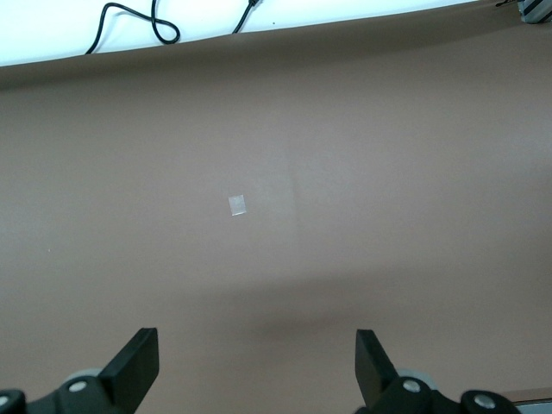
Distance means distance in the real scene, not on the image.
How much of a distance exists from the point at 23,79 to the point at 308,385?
0.693m

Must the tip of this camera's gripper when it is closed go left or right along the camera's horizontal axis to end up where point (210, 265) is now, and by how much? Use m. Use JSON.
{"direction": "left", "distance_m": 0.099}

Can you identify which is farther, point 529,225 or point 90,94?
point 90,94

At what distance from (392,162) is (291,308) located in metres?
0.283

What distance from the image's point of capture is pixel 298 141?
1.766 feet

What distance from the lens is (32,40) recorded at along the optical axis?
0.560 m

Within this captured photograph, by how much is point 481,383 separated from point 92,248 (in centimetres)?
66.1

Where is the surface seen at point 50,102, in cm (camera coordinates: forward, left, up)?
(55.7, 38.4, 18.3)

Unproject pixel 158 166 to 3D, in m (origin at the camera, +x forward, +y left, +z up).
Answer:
(0.548, 0.198, 0.073)

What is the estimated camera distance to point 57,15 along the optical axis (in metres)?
0.557

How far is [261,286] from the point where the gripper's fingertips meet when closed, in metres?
0.378

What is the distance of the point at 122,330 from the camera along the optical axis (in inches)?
21.49

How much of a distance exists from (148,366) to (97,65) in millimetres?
573

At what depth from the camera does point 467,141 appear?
527 millimetres

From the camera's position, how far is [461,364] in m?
0.522

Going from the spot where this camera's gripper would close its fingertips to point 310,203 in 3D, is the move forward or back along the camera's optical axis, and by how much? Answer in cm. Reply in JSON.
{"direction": "forward", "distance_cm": 37.2}

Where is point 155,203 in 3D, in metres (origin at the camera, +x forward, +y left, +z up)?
(0.547, 0.202, 0.011)

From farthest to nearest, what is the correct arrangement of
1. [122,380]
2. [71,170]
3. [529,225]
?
[71,170] → [529,225] → [122,380]

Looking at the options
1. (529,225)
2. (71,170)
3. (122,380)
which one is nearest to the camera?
(122,380)

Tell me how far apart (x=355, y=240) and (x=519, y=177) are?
276mm

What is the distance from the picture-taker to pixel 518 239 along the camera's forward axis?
1.708 ft

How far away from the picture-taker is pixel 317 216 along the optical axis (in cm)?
53.5

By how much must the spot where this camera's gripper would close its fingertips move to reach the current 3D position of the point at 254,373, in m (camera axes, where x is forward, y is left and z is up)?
(0.371, 0.028, -0.199)

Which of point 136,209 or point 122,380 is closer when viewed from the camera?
point 122,380

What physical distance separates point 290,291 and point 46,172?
45.3 centimetres

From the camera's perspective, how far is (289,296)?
53.5 centimetres
